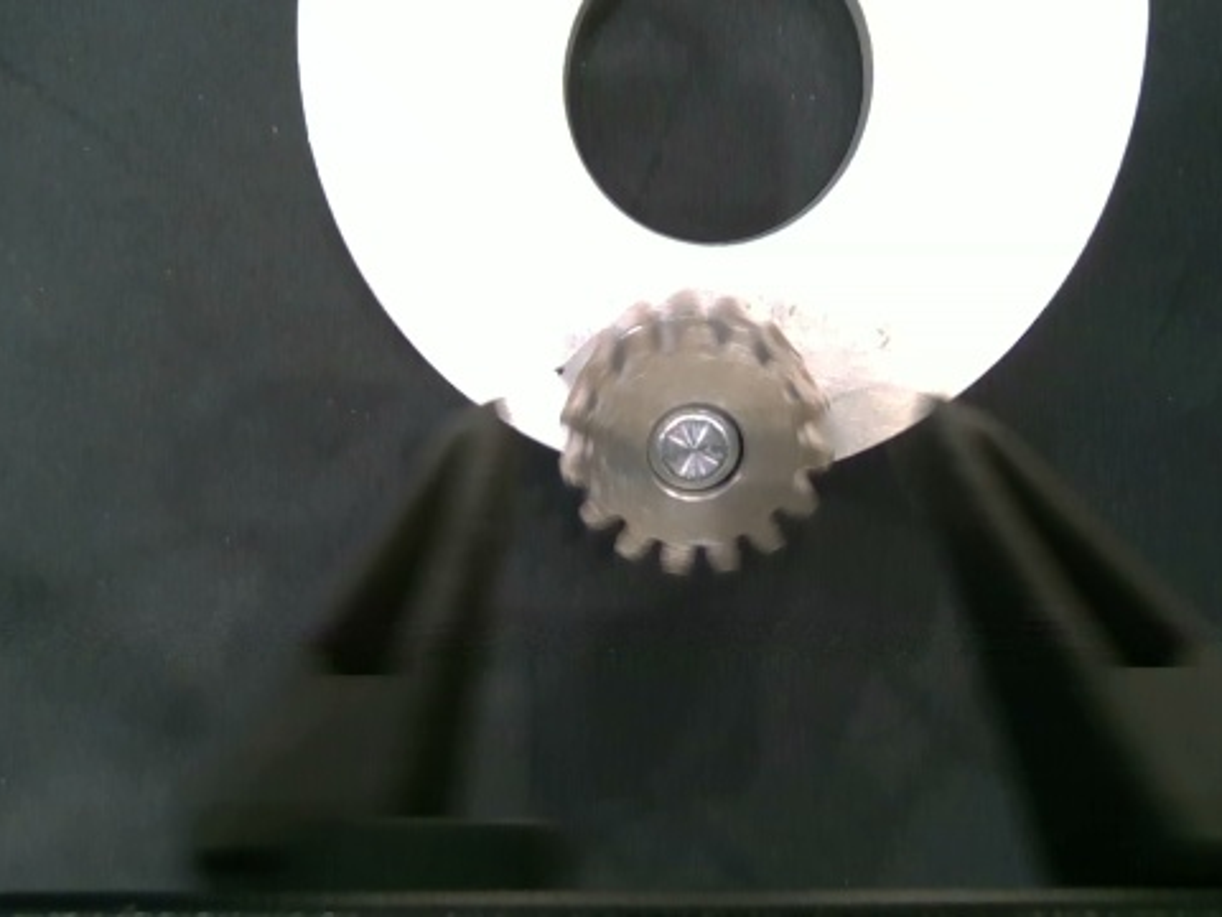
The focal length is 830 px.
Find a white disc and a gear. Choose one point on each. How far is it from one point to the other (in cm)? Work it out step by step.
White disc: at (907, 281), depth ≈ 14.5 cm
Gear: at (696, 447), depth ≈ 11.8 cm
Gap in the image plane ≈ 4.9 cm
Depth gap = 14.5 - 11.8 = 2.7 cm
Distance = sqrt(gap in the image plane^2 + depth gap^2) = sqrt(4.9^2 + 2.7^2) = 5.6 cm
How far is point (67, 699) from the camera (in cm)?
18.8
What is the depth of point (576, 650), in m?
0.179
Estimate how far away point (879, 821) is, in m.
0.192
